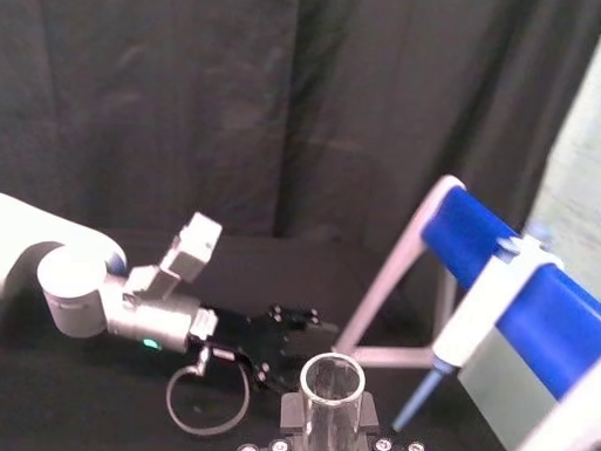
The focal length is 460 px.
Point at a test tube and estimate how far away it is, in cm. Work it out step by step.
Location: (333, 381)
Endpoints: (304, 426), (357, 426)
Span in pixels = 357 - 304 = 53 px
Real span: about 1.8 cm
Distance = focal length * real span / span in pixels = 460 * 1.8 / 53 = 15.6 cm
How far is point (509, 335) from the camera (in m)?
0.380
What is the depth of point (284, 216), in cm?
90.6
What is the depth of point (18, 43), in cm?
68.9
